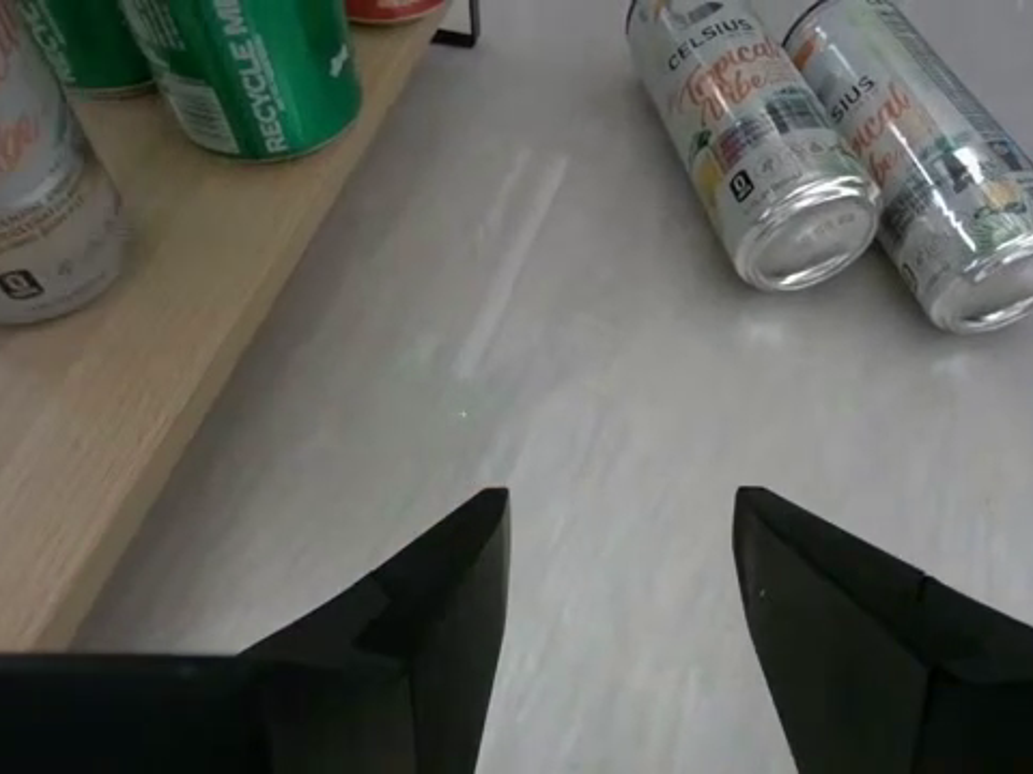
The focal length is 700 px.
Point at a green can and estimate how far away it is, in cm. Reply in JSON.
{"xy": [250, 56], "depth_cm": 20.7}
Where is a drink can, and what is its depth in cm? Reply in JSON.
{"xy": [786, 185], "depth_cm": 24.3}
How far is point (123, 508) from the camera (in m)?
0.17
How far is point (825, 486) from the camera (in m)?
0.24
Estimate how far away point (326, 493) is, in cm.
23.2
